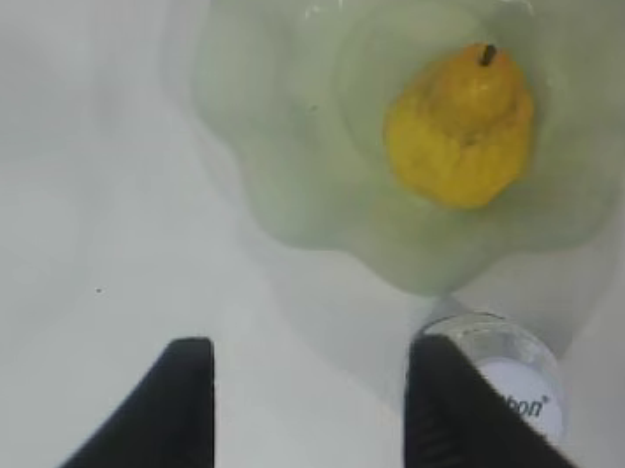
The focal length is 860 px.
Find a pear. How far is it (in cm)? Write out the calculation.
Position in the image: (459, 128)
Endpoints: (406, 188), (523, 71)
Size in the image = √((523 - 406)² + (188 - 71)²) = 165 px
Physical size ≈ 7.5 cm
Depth = focal length · physical size / size in the image = 860 · 7.5 / 165 = 39.1 cm
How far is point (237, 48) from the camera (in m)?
0.42
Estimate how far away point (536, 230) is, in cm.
38.2
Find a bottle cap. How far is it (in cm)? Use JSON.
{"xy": [517, 379], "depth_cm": 24.2}
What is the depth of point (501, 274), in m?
0.42
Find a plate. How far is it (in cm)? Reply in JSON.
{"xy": [255, 63], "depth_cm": 42.7}
